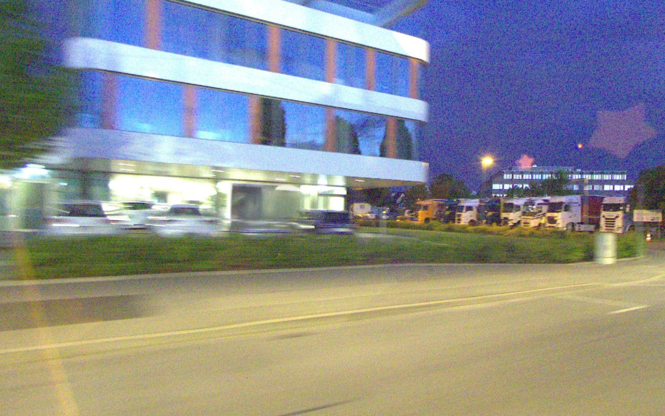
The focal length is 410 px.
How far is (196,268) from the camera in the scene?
10.3 m

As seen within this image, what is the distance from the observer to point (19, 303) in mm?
7158

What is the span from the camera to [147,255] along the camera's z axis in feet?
35.4

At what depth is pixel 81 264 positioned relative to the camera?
30.4ft

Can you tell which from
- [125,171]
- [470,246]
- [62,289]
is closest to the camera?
[62,289]

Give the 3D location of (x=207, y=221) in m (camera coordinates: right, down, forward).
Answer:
(-3.88, 0.40, 13.13)

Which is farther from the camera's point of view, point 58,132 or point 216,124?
point 216,124

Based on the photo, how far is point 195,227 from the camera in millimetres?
12841

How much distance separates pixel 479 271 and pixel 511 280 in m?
1.55

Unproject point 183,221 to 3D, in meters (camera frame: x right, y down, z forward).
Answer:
(-4.47, 0.40, 12.72)

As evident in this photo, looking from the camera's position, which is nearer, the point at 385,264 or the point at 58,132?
the point at 385,264

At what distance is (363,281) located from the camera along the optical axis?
9.85m

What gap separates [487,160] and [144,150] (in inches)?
1003

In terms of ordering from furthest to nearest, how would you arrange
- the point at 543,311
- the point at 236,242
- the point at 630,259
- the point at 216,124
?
the point at 216,124 → the point at 630,259 → the point at 236,242 → the point at 543,311

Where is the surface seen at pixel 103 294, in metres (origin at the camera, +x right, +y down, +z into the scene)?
(-4.31, 1.58, 8.03)

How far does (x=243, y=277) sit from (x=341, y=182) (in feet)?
56.9

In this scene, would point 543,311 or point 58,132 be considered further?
point 58,132

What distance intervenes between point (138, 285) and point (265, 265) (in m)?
3.26

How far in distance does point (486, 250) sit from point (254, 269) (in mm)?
8193

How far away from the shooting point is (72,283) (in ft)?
29.6

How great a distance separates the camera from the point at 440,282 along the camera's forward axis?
9873 mm

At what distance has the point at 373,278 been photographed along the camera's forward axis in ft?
34.2

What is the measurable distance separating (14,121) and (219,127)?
8689mm
